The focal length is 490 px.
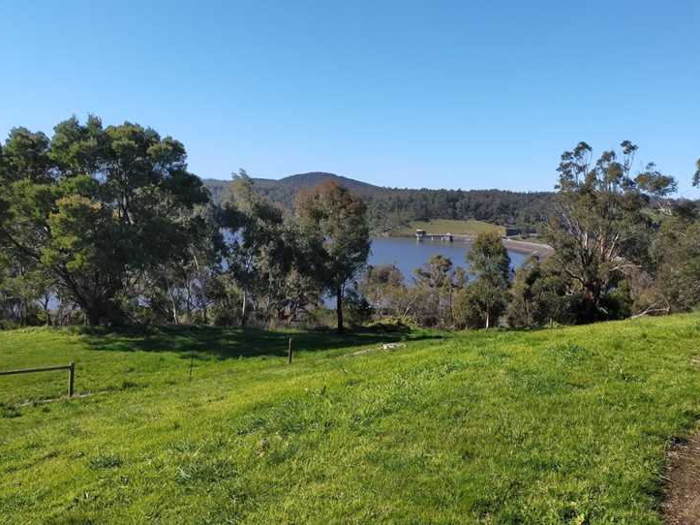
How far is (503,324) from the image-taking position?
43.8 m

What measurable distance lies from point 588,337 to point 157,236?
75.9ft

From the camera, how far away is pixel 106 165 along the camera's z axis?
93.4ft

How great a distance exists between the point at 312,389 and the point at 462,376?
8.93ft

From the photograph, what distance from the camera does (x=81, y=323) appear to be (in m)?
35.0

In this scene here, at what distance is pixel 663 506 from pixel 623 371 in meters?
4.10

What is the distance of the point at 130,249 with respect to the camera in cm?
2585

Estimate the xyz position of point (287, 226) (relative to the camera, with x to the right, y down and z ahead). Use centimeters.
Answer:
(-452, -261, 3564)

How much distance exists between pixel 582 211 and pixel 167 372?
29.0 meters

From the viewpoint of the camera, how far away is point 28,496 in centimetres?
596

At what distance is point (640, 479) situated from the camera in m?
4.83

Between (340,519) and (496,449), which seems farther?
(496,449)

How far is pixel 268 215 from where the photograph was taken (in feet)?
119

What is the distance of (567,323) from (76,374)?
30.5m

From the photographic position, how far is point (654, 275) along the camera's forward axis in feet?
128

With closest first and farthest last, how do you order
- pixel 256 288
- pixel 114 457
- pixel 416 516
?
1. pixel 416 516
2. pixel 114 457
3. pixel 256 288

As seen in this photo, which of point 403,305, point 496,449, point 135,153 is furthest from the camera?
point 403,305

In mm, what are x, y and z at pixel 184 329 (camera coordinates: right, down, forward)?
(-9461, 3857, 28426)

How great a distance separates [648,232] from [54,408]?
38559mm

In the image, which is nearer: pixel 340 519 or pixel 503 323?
pixel 340 519

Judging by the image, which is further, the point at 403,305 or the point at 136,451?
the point at 403,305

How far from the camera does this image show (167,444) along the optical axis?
7.16 m

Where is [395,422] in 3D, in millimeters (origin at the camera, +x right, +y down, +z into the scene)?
(620, 2177, 6678)
